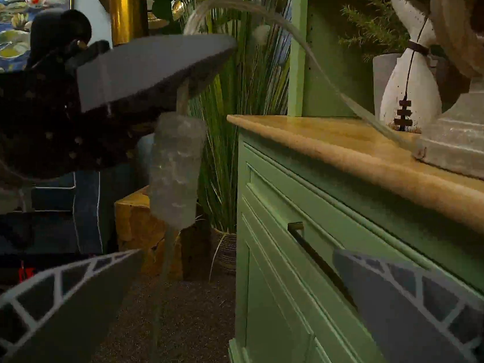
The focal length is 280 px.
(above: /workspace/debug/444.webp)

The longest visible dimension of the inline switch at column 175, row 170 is two inches.
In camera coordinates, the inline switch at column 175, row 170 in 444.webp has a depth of six inches.
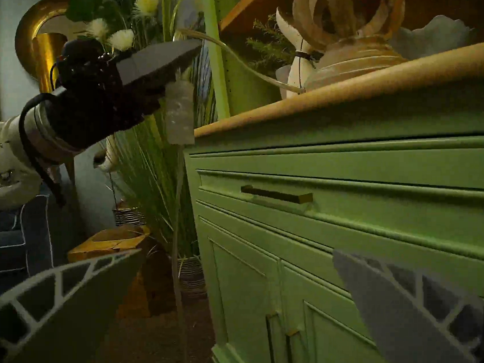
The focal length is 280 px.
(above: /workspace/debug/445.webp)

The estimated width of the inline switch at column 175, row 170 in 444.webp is one inch.
